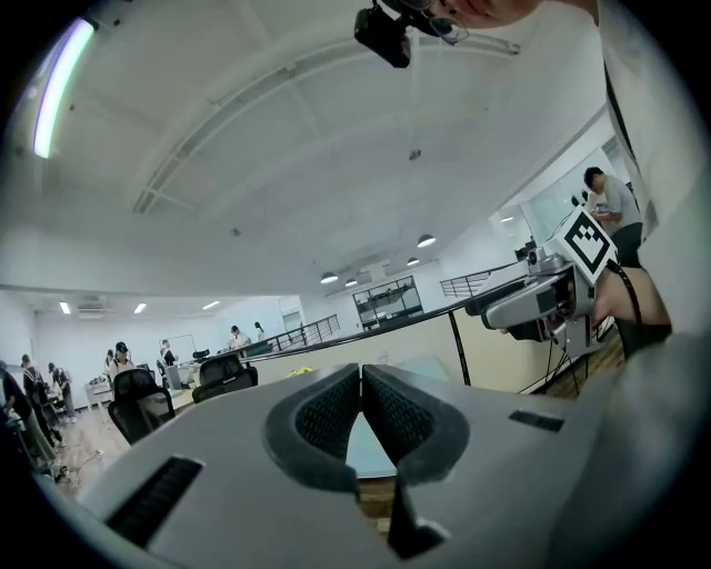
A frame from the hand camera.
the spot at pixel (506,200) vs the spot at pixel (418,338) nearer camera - The spot at pixel (418,338).
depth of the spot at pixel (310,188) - 9.2 feet.
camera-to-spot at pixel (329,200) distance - 10.6 feet.
